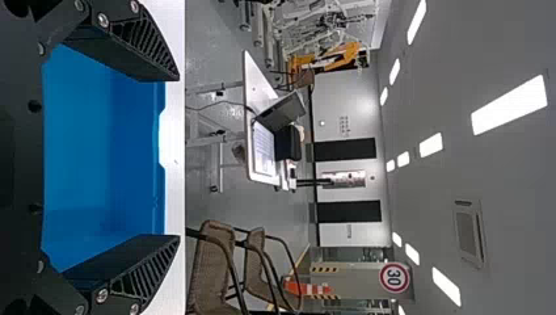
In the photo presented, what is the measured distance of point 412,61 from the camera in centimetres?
572.2

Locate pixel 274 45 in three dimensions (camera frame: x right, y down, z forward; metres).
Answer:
(-0.142, -2.019, 5.175)

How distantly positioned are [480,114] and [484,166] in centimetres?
62.1

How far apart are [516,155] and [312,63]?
183.15 inches

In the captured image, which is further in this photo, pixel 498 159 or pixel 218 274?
pixel 498 159

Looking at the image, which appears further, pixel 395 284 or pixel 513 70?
pixel 395 284

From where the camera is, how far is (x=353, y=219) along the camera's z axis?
8.493 meters

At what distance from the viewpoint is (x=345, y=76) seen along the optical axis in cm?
792.6

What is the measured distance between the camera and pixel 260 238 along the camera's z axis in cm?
206.2

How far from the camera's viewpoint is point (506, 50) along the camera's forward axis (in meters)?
2.780

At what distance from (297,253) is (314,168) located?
111.51 inches

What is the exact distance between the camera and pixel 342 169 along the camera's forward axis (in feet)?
27.344

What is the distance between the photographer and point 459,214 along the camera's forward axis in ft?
13.030

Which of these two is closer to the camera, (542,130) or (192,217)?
(192,217)

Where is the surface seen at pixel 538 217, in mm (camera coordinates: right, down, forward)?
(2268, 542, 2506)

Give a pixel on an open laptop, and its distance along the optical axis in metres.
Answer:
[279,113], 1.384 metres

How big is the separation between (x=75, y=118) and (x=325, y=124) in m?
8.045

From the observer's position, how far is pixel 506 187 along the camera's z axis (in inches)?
115.58
